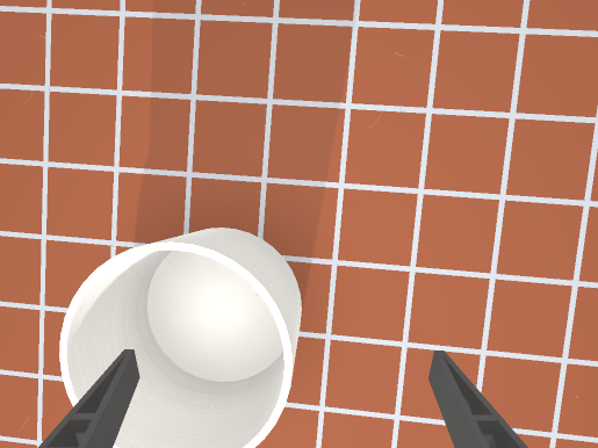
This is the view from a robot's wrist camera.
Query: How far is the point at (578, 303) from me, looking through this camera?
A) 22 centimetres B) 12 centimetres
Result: A
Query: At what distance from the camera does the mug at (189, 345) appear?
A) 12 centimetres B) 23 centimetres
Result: B
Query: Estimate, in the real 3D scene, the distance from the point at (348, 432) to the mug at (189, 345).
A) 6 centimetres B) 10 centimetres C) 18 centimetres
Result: B
